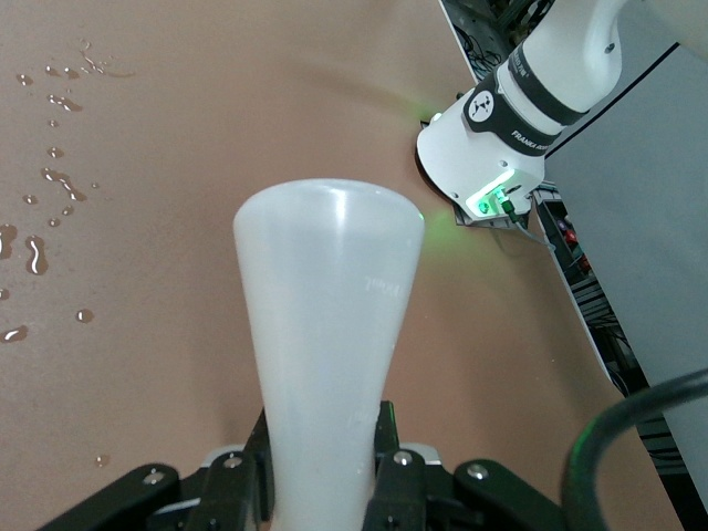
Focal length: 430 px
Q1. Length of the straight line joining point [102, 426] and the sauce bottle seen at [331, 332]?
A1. about 9.8 inches

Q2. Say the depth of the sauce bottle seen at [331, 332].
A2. about 5.0 inches

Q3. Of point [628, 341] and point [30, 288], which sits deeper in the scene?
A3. point [628, 341]

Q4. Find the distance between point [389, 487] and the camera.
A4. about 4.0 inches

